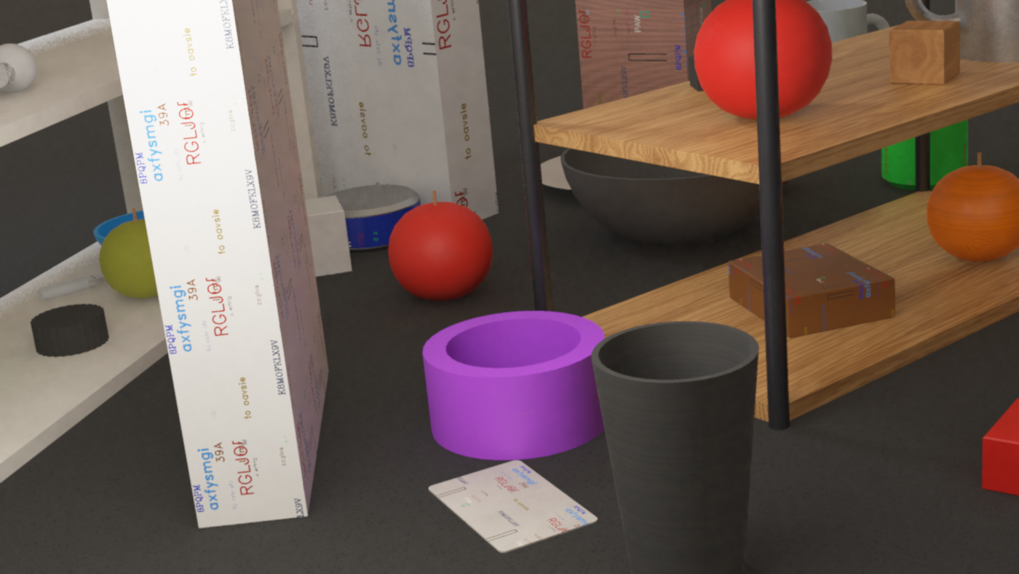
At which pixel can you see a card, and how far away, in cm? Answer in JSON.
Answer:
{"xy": [512, 505], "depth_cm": 75.3}

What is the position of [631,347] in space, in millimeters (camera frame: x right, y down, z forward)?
(54, 27, 667)

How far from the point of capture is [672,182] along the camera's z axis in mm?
1069

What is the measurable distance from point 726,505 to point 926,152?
0.616m

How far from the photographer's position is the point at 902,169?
1216 millimetres

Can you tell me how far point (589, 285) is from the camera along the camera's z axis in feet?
3.502

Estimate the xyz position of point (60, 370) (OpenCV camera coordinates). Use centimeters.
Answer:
(-29.0, 5.4, 97.1)

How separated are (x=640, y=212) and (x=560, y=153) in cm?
37.2

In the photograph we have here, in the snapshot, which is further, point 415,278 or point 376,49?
point 376,49

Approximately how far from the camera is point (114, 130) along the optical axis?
1.283 metres

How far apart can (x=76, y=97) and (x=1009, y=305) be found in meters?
0.589

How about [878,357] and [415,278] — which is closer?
[878,357]

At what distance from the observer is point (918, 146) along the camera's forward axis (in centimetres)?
117.0

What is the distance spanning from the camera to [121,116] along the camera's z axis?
127.7 cm

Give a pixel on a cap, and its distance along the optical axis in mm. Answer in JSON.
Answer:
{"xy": [69, 330], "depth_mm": 991}

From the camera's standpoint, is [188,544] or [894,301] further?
[894,301]

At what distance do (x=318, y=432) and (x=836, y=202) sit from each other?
0.536m

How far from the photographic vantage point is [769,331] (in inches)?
31.26

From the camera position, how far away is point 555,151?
4.795 feet
